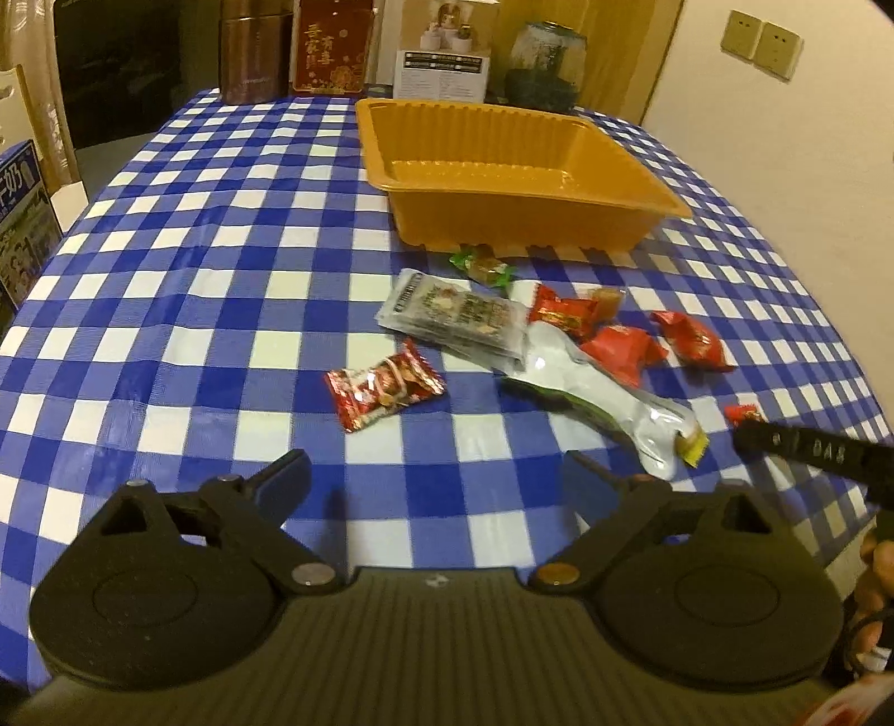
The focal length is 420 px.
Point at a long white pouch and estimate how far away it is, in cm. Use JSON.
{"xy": [604, 396], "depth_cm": 21.1}
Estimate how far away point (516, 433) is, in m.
0.215
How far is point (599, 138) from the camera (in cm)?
39.6
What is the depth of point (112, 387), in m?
0.185
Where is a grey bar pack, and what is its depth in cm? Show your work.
Location: (459, 318)
Edge pixels: (388, 295), (526, 334)
Apparent size = sqrt((526 - 388)^2 + (334 - 295)^2) = 143 px
True size: about 8.5 cm
Depth = focal length * true size / apparent size = 420 * 8.5 / 143 = 25.0 cm
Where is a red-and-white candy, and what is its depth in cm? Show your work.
Location: (386, 385)
Edge pixels: (335, 405), (429, 365)
Apparent size = sqrt((429 - 335)^2 + (405 - 365)^2) = 102 px
True size: about 5.4 cm
Depth = focal length * true size / apparent size = 420 * 5.4 / 102 = 22.2 cm
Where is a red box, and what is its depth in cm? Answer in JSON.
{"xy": [330, 44], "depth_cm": 46.3}
